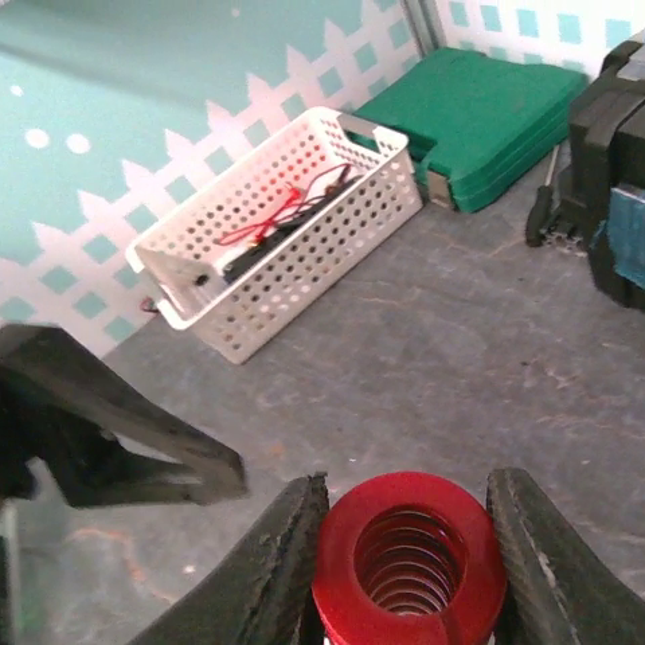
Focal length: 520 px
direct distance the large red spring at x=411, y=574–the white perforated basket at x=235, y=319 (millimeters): 430
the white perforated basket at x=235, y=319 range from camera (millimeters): 498
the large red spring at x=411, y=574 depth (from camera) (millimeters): 100
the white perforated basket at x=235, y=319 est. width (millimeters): 296
